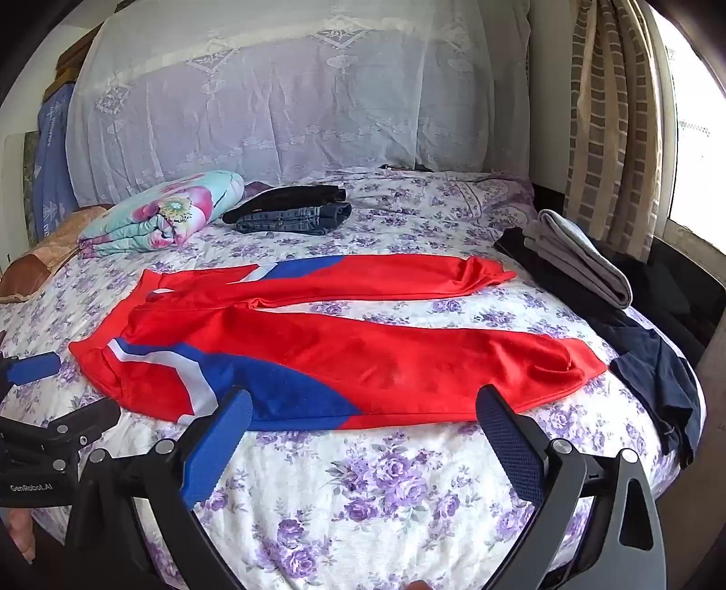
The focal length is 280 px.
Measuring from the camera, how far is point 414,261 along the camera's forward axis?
0.48 metres

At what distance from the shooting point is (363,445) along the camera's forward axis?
0.19 metres

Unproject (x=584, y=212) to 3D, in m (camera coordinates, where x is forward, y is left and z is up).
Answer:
(0.523, -0.567, 0.250)

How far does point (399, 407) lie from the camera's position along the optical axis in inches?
8.04

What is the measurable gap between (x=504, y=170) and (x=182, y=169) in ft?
3.80

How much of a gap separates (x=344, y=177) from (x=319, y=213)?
263 millimetres

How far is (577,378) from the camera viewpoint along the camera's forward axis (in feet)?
0.74

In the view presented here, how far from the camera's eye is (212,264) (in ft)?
1.54

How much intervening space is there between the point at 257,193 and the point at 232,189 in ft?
0.42

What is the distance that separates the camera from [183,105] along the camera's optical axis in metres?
0.62

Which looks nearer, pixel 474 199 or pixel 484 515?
pixel 484 515

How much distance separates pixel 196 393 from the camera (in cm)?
21.6

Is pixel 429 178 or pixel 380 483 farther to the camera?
pixel 429 178

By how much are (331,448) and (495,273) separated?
0.40 m

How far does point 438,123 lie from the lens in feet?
2.38

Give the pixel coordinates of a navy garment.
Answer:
[658,377]

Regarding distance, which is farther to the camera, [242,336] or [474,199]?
[474,199]

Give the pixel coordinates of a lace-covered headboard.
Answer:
(294,90)

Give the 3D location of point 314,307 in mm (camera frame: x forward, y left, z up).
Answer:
(359, 64, 3)
